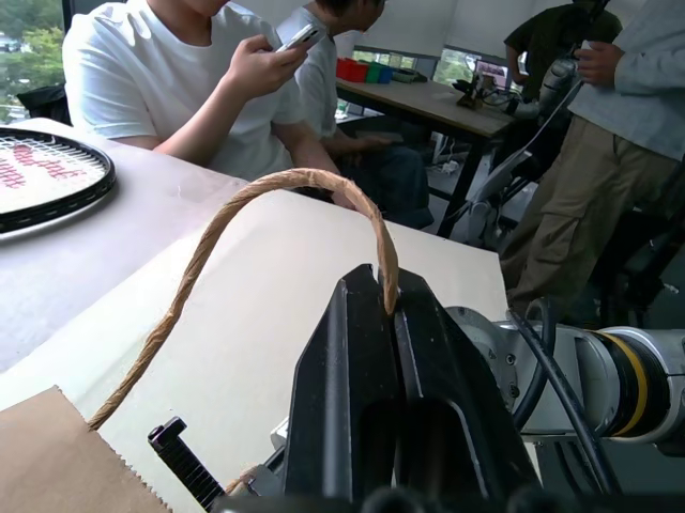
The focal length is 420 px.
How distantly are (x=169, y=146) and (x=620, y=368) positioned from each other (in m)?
0.705

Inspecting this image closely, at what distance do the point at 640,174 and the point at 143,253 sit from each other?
4.059 feet

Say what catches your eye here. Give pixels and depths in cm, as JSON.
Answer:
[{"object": "tan twine handle", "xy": [226, 214], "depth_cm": 11.6}]

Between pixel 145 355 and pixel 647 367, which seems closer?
pixel 145 355

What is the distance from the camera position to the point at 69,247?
0.410m

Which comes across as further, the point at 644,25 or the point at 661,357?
the point at 644,25

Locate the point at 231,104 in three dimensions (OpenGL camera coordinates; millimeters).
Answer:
(-192, 269, -737)

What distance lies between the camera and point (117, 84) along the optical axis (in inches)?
28.08

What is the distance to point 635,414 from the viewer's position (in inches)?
8.93

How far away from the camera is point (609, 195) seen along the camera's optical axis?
3.853 ft

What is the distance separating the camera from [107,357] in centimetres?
31.3

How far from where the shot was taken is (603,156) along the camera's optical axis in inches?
45.35

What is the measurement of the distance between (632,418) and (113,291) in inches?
15.49

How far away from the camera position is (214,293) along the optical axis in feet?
1.322

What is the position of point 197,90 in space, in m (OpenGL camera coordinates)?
(-0.277, 0.323, -0.809)

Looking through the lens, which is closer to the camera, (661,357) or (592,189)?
(661,357)

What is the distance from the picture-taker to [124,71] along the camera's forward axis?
72.3 centimetres

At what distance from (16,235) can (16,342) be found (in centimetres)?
15.2
